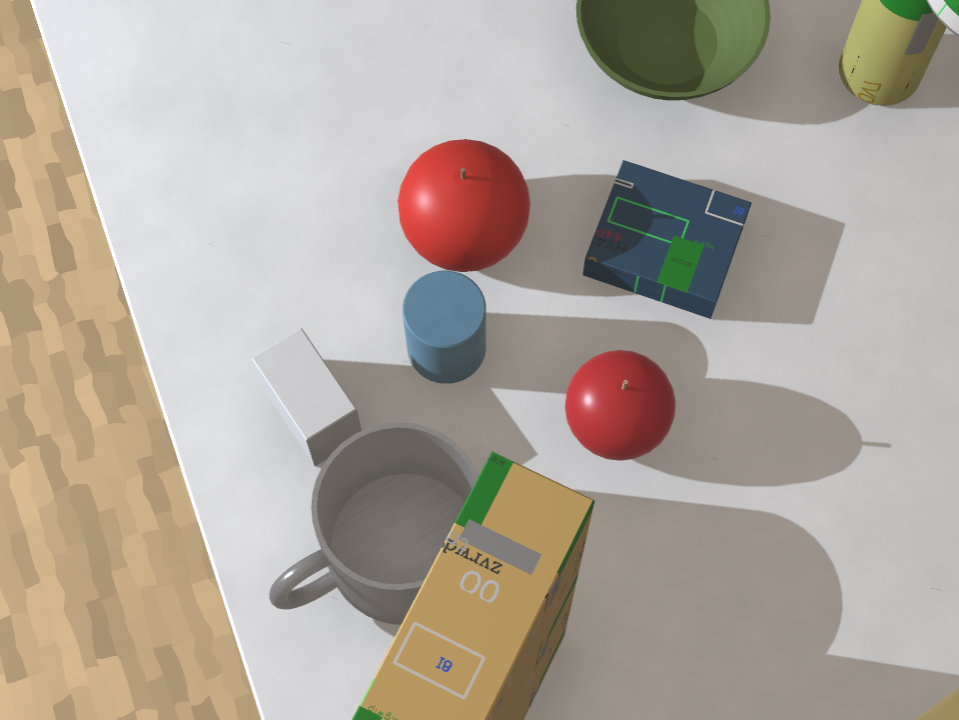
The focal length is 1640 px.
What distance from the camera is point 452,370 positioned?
37.86 inches

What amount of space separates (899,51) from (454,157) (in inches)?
10.92

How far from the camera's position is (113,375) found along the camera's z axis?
5.696 feet

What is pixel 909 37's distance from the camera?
969 mm

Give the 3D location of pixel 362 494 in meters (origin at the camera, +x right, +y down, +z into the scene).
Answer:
(-0.068, 0.078, 0.954)

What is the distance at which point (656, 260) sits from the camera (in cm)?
98.1

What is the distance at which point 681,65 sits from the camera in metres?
1.06

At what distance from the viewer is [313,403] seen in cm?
92.5

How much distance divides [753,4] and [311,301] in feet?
1.11

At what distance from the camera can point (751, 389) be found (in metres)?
0.98

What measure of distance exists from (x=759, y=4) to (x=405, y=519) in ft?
1.30

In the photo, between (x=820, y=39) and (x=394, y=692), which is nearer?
(x=394, y=692)

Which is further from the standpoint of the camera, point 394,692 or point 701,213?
point 701,213

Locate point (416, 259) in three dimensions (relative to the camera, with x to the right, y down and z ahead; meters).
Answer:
(-0.039, -0.062, 1.012)

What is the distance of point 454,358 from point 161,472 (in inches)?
32.50

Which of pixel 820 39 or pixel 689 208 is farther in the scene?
pixel 820 39

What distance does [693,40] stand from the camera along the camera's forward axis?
106.2cm
